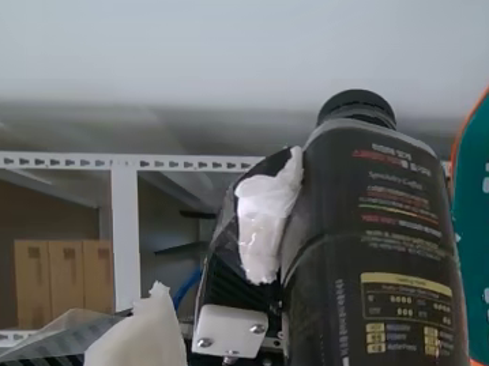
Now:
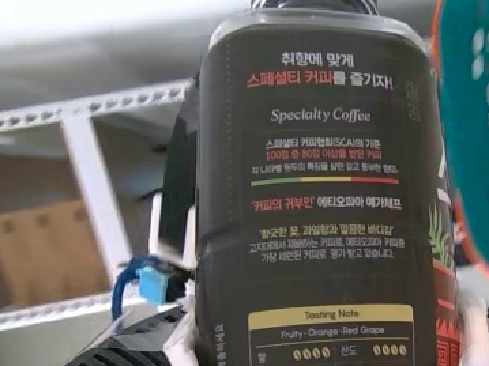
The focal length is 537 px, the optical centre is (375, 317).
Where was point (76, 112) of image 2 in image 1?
[127, 164]
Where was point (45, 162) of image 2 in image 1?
[77, 207]
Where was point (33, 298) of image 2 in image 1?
[37, 323]
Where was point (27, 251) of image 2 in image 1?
[45, 278]
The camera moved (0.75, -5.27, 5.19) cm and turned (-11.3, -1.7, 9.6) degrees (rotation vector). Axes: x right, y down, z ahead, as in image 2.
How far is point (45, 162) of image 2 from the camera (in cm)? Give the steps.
In image 1: (77, 207)
Lens distortion: too large to triangulate
Depth by eye ≈ 133.5 cm
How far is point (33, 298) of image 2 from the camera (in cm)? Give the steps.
In image 1: (37, 323)
Lens distortion: too large to triangulate
Depth by eye ≈ 104.8 cm
